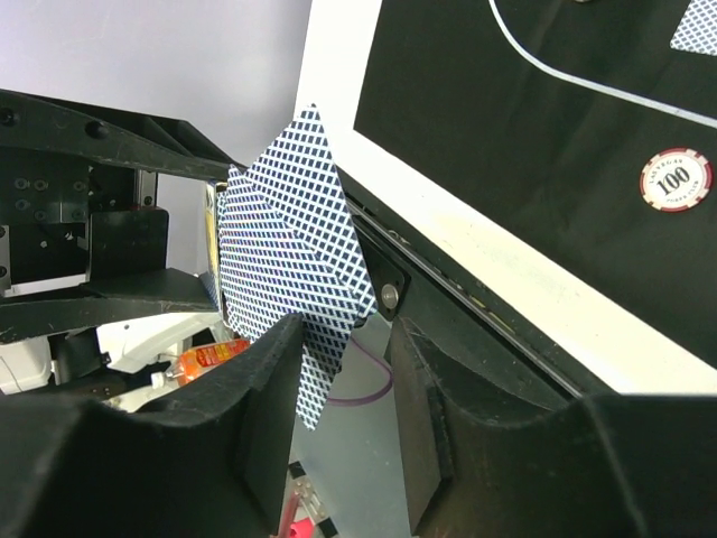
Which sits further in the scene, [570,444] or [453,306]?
[453,306]

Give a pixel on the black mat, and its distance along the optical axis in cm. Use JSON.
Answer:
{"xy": [505, 135], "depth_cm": 38.2}

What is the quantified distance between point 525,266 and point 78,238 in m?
0.331

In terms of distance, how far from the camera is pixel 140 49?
0.579 m

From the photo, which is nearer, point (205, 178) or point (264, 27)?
point (205, 178)

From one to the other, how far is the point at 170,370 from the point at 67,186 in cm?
75.2

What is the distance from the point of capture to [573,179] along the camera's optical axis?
33.7 cm

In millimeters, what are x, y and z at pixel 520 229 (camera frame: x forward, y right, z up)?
(381, 142, 33)

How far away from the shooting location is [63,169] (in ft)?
0.706

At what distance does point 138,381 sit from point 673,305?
2.862 ft

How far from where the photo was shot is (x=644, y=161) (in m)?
0.294

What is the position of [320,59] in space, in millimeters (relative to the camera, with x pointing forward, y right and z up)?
(613, -49, 289)

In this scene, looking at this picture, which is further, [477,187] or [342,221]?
[477,187]

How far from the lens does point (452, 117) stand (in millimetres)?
430

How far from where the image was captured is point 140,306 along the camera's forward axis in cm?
23.3

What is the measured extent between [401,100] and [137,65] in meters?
0.369

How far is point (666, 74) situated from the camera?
0.914 ft

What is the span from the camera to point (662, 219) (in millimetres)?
289
